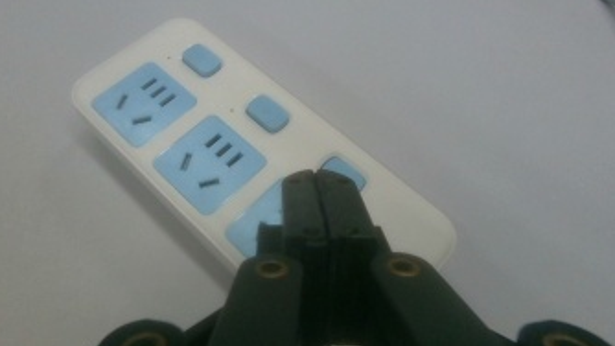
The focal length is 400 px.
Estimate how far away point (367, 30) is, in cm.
23.6
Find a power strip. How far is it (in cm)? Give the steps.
Location: (194, 140)
Edges: (206, 242), (309, 109)
Span in pixels = sqrt((309 - 206)^2 + (242 - 109)^2) = 168 px
True span ≈ 7.1 cm
Distance = focal length * true span / span in pixels = 400 * 7.1 / 168 = 16.9 cm
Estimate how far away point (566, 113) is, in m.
0.215
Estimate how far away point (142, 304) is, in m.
0.165
